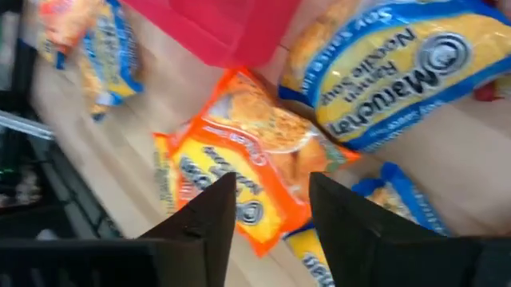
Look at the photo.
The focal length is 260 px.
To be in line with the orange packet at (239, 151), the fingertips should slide 0.024 m to the left.
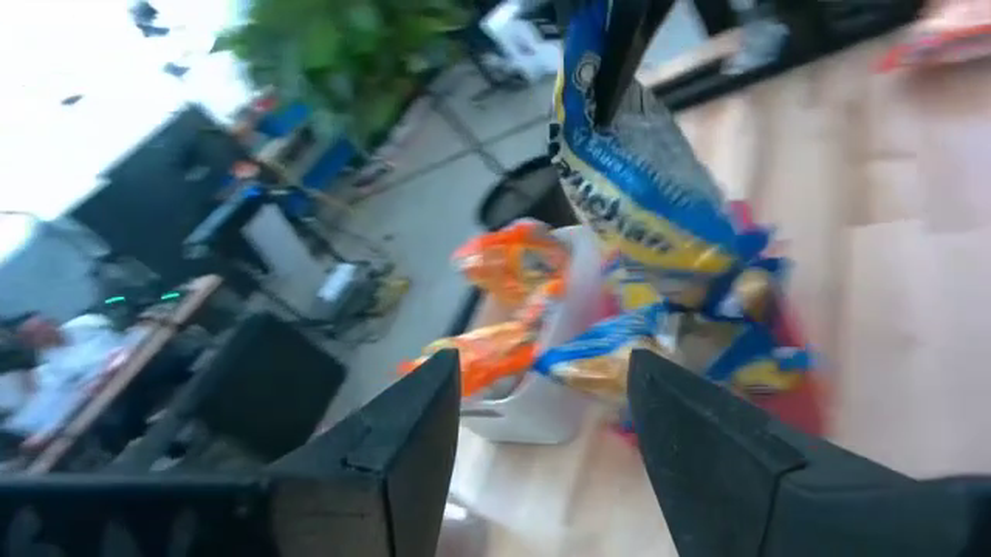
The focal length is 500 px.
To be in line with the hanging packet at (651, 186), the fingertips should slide 0.052 m to the right.
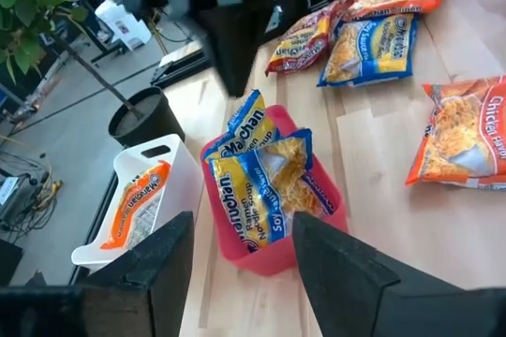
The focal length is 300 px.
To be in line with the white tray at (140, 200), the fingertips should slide 0.110 m to the left.
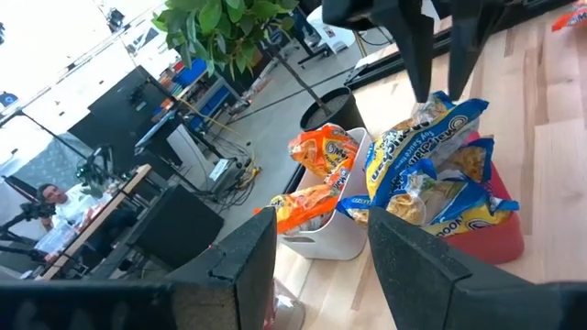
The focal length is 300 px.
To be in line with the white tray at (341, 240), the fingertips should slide 0.048 m to the right.
